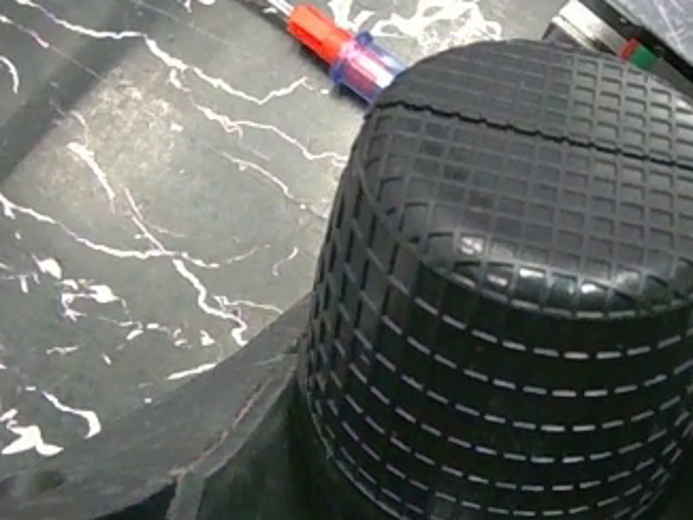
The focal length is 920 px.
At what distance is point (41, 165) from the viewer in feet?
1.229

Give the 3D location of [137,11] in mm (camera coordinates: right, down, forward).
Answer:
(-82, -100, 383)

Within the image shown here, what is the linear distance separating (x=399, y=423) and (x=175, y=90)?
0.306 metres

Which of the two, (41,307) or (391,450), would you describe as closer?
(391,450)

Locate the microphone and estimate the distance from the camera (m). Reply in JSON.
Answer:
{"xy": [529, 295], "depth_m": 0.079}

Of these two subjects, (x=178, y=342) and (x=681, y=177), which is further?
(x=178, y=342)

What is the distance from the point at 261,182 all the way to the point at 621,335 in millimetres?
297

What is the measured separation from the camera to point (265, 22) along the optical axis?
1.247ft

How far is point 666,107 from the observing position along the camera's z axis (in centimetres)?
9.2

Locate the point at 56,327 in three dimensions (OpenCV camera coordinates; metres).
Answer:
(-0.104, 0.024, 0.364)

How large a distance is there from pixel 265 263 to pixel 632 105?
0.278m

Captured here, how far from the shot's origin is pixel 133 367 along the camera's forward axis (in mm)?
360

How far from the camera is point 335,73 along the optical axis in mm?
364

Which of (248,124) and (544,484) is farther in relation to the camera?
(248,124)

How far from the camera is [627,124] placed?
0.091 metres

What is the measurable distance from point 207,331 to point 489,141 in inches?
11.09

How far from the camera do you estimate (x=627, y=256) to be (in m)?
0.080

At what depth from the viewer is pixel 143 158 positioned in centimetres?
37.3
